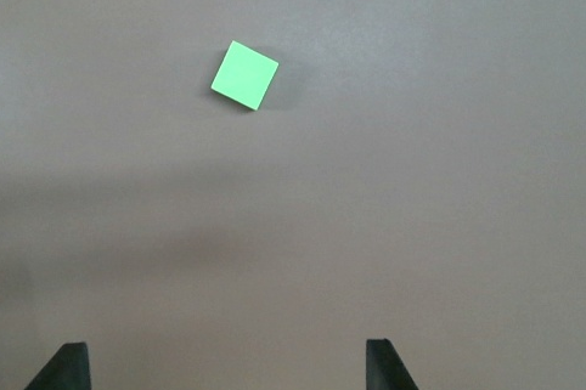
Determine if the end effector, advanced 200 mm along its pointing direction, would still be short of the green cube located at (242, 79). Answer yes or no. yes
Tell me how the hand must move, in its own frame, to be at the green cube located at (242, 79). 6 mm left, 126 mm up, 404 mm forward
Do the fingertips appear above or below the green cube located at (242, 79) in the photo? below
